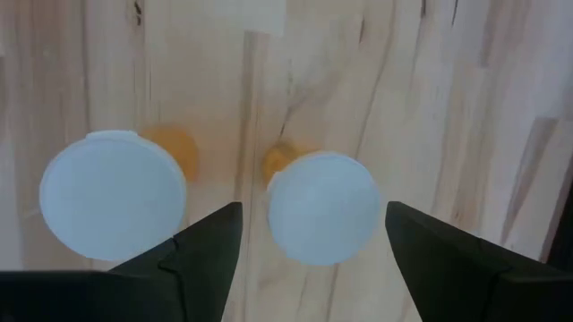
Q1. In gripper terms, how much left/right and up/down until the tool tip points at the bottle at 323,219?
A1. right 0.1 inches, then down 0.1 inches

Q2. Tell me the distance between the camera and the bottle at 323,219.
a: 8.7 inches
b: 17.5 inches
c: 2.1 inches
d: 4.3 inches
A2. d

